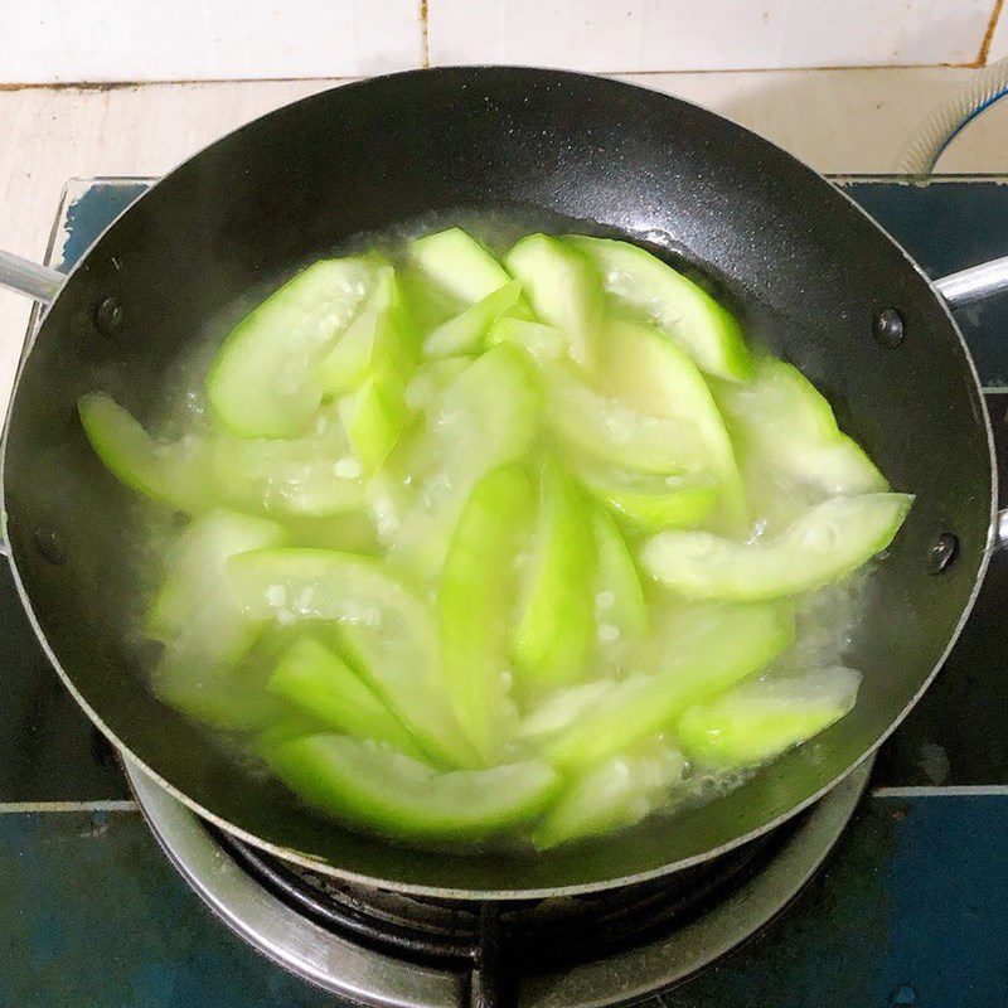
Tell me the distance between the camera and the sliced bottle gourd at (410, 790). Answer in centimetres. Leave out the unit.
51.6
Tell me the distance between the sliced bottle gourd at (410, 790) and the spot at pixel (539, 589). Answer in centimetres. Leave out the unit.
8.0
From the camera, how far is the spot at pixel (451, 693), in centimetres? Leave out the unit.
53.2
Measure the straight-line distance from the spot at pixel (451, 693) to the spot at pixel (354, 841). Answer in centimetres. Leave out the unit.
5.6
Say the depth of the spot at pixel (354, 841). Answer in centimetres. Leave out the unit.
51.6
Looking at this photo, what's the depth of the spot at pixel (402, 555), in centimetres? Leave out the unit.
56.9
i need the depth for the spot at pixel (539, 589)
Answer in centimetres. Leave out the unit.
54.5
